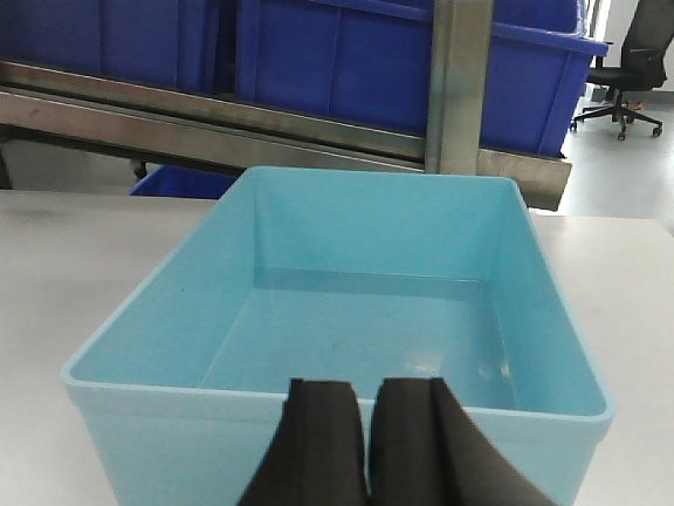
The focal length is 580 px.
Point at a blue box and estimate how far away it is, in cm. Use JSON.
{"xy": [352, 234], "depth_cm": 54.5}
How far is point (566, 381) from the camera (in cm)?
30.3
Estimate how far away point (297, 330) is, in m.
0.478
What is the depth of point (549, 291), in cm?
35.2
